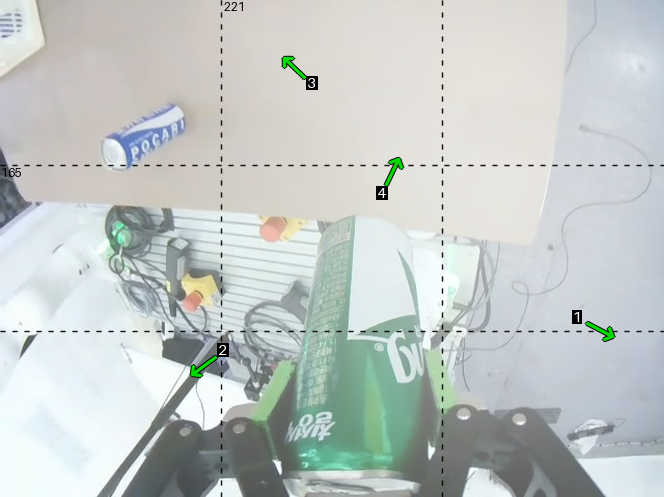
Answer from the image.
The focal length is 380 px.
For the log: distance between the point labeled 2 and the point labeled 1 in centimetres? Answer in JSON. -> {"answer_cm": 184.3}
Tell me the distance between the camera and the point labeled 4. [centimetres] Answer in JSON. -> {"answer_cm": 42.8}
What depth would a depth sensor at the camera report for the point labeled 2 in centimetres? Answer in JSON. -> {"answer_cm": 73.2}
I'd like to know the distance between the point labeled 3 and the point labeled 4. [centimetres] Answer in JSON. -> {"answer_cm": 18.0}
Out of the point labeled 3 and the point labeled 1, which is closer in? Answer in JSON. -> {"answer": "point labeled 3"}
